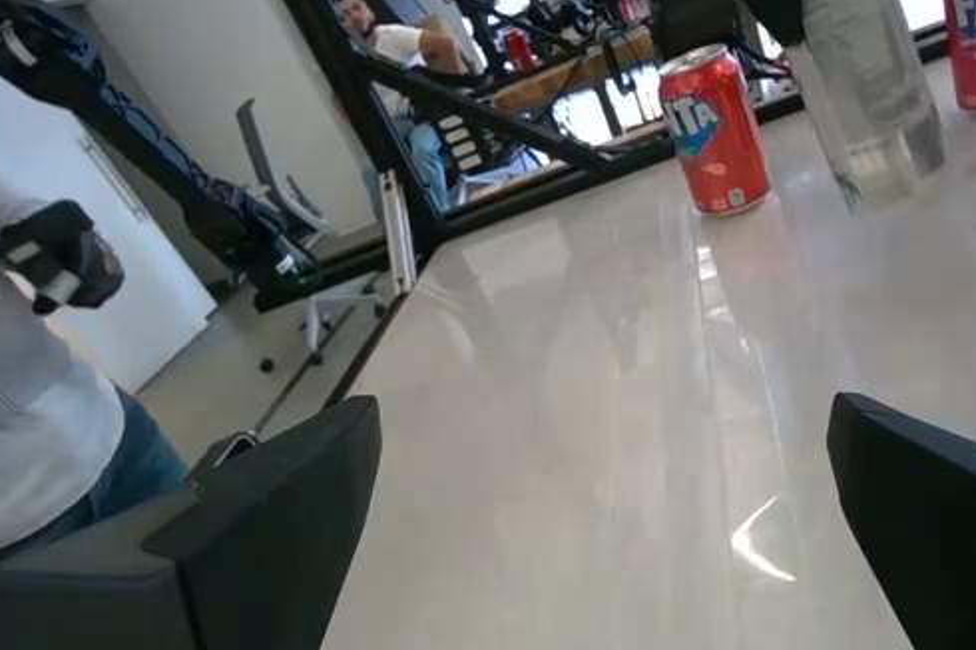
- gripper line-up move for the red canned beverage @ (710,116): Right 10.8 cm; up 3.0 cm.
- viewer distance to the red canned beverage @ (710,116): 50.2 cm.
